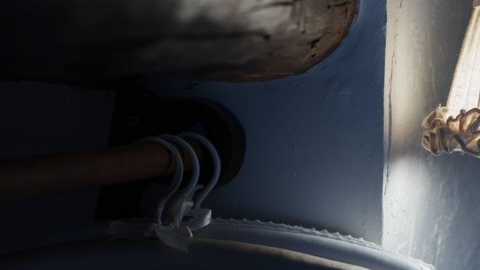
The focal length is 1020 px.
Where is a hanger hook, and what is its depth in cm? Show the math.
Location: (213, 170)
Edges: (199, 207), (202, 136)
Size in the image = sqrt((202 - 199)**2 + (207 - 136)**2) = 71 px
True size ~ 6.3 cm
Depth = focal length * true size / size in the image = 1020 * 6.3 / 71 = 90.5 cm
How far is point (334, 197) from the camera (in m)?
0.993
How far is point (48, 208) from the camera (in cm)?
93.1
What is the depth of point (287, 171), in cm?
98.9
